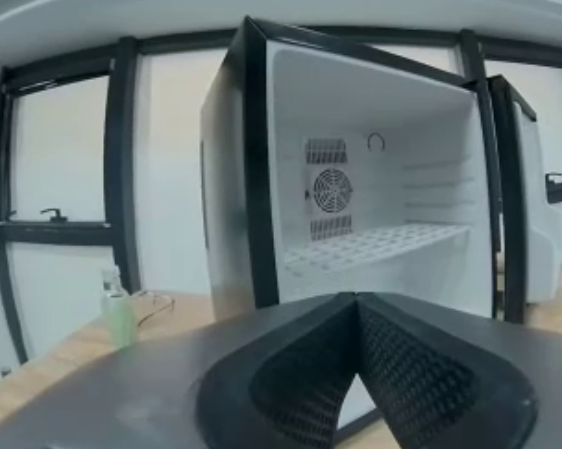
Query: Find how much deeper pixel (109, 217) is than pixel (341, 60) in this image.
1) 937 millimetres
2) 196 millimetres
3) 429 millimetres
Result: 1
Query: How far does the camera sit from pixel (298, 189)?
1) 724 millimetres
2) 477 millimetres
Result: 2
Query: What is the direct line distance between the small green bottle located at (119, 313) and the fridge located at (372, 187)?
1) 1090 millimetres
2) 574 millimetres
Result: 2
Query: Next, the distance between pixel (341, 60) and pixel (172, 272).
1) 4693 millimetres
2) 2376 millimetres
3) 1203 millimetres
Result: 3
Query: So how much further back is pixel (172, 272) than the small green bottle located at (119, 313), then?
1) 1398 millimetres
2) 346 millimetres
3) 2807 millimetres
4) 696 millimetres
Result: 4
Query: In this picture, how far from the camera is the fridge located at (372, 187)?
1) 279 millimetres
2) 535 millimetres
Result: 2
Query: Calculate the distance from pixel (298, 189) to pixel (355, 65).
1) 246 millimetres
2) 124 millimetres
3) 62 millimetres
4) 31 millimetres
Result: 1
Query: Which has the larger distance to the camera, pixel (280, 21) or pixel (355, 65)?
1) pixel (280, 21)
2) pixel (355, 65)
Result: 1
